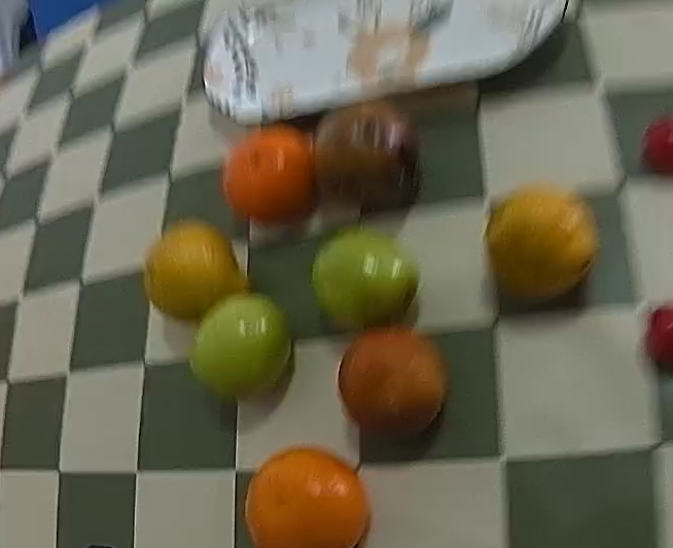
[INFO] point (616,540) or point (490,371) in front: Point (616,540).
[INFO] nearer to lens (point (90,489) / point (634,426)): Point (634,426).
[INFO] line length point (597,395) to point (90,489): 13.8 inches.
[INFO] depth reading for point (36,296): 20.6 inches.
[INFO] dist point (36,296) to point (616,540): 19.3 inches.
[INFO] point (480,511) z distance from camera: 12.2 inches.
